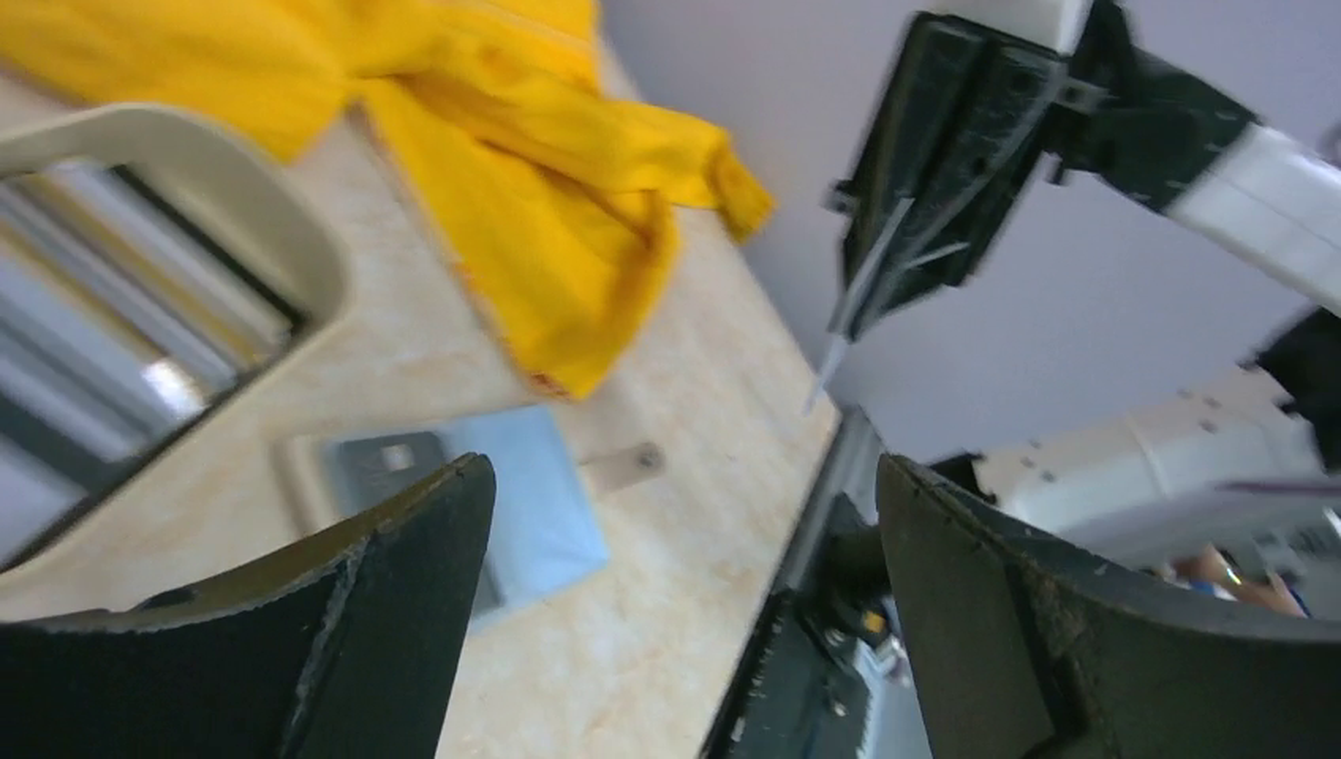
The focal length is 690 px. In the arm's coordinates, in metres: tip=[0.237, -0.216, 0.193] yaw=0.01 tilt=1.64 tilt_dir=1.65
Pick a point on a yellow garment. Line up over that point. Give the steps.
Yellow garment: pixel (546, 166)
Where the gripper would land: (310, 695)
Error right in the image ~ 0.017 m
Error up in the image ~ 0.387 m
Image right, in the arm's axes = (cos(yaw), sin(yaw)) = (cos(0.01), sin(0.01)) = (1.000, 0.010)
Image up, in the arm's axes = (-sin(yaw), cos(yaw)) = (-0.010, 1.000)
Move = error right * image right + error up * image up = 0.017 * (1.000, 0.010) + 0.387 * (-0.010, 1.000) = (0.013, 0.387) m
Goal = tip + move = (0.237, -0.216) + (0.013, 0.387) = (0.250, 0.171) m
Distance to move = sqrt(0.013**2 + 0.387**2) = 0.387 m
Already lined up (within 0.02 m)? 0.387 >= 0.02, so no
